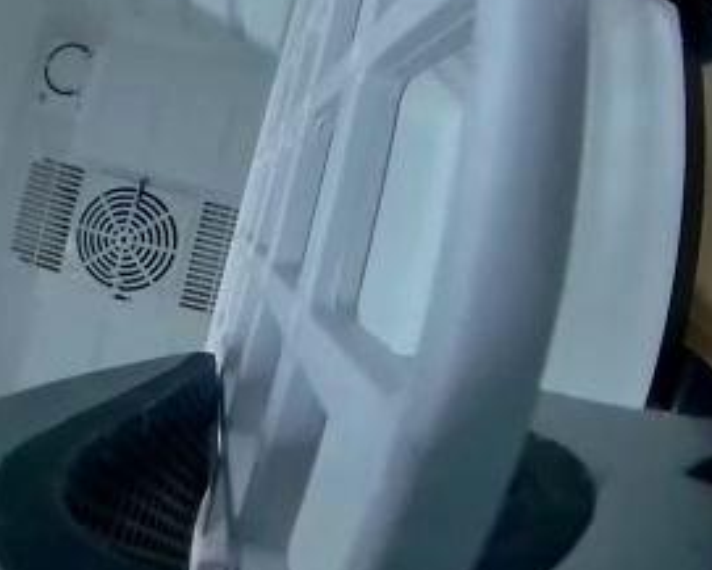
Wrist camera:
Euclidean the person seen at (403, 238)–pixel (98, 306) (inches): person not found
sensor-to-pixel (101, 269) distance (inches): 10.8
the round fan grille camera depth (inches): 10.7
